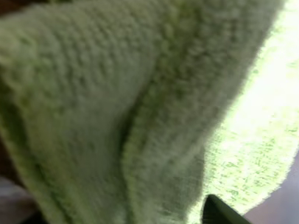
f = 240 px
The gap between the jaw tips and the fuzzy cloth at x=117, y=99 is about 4.6 cm.
